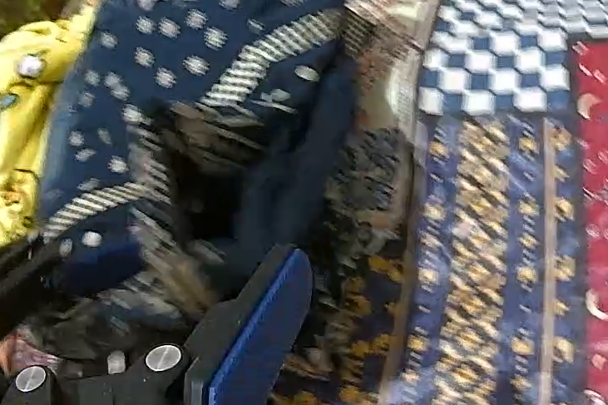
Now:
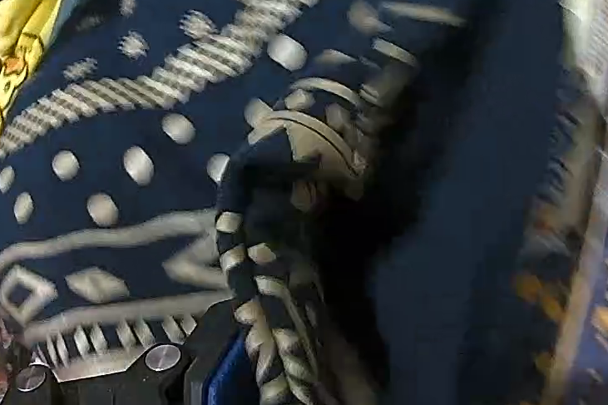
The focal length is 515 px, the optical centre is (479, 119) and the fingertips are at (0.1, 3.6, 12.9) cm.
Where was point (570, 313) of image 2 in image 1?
[405, 275]
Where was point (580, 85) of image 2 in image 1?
[396, 135]
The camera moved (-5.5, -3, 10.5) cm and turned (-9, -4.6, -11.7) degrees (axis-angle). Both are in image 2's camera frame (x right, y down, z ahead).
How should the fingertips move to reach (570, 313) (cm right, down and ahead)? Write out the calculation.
In image 1: (405, 275)
Lens distortion: too large to triangulate
Estimated depth ≈ 14.3 cm
Right of the camera ≈ 2.7 cm
Down from the camera ≈ 5.7 cm
From the fingertips = (right, down, depth) - fingertips = (2.7, 5.7, 14.3) - (0.1, 3.6, 12.9) = (2.6, 2.1, 1.4) cm
Between the fingers? no
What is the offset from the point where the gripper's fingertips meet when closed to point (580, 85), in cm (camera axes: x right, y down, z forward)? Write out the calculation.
In image 1: (396, 135)
Lens distortion: small
With the camera's turn undone = (396, 135) rotated by (9, 4.6, 11.7) degrees = (444, 41)
Parallax in x = 444 - 580 = -136 px
Pixels from centre = 444 - 479 = -35 px
Depth = (focal length × move right - pixels from centre × move ahead) / parallax = (515 × (-5.5) - (-35) × 10.5) / (-136) = (-2832.5 - (-367.5)) / (-136) = -2465 / (-136) = 18.1 cm
Right of the camera = (x - centre x) × depth / focal length = (580 - 479) × 18.1 / 515 = 3.5 cm
Down from the camera = (y - centre y) × depth / focal length = (85 - 119) × 18.1 / 515 = -1.2 cm
From the fingertips = (right, down, depth) - fingertips = (3.5, -1.2, 18.1) - (0.1, 3.6, 12.9) = (3.4, -4.8, 5.2) cm
Between the fingers? no
